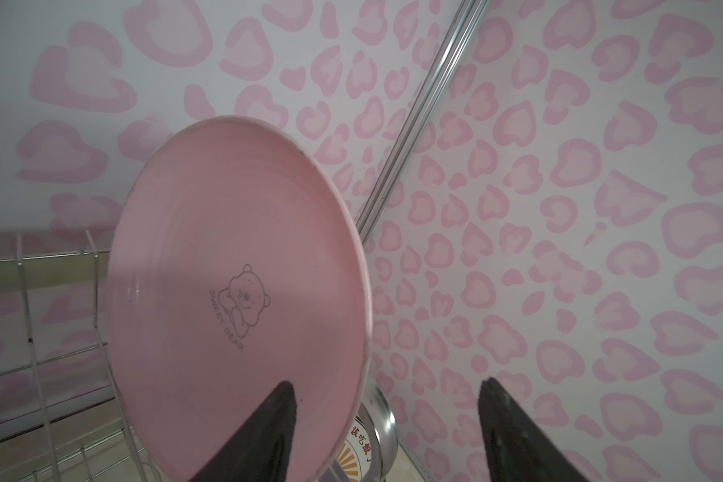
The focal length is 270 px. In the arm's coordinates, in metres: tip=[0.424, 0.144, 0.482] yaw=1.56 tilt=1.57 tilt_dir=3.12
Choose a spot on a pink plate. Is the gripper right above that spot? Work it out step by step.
Pink plate: pixel (234, 257)
Going straight down, the gripper lands at: (329, 474)
Gap right in the picture ~ -0.085 m
Gap up in the picture ~ 0.091 m
Picture right, in the arm's axes = (cos(yaw), sin(yaw)) = (cos(1.56), sin(1.56)) = (0.011, 1.000)
Picture up, in the arm's axes = (-sin(yaw), cos(yaw)) = (-1.000, 0.011)
Move = gap right * picture right + gap up * picture up = -0.085 * (0.011, 1.000) + 0.091 * (-1.000, 0.011) = (-0.092, -0.084) m
New position = tip + move = (0.424, 0.144) + (-0.092, -0.084) = (0.332, 0.060) m
Distance to move = sqrt((-0.092)**2 + (-0.084)**2) = 0.125 m
Lined up (within 0.02 m)? 0.125 >= 0.02, so no
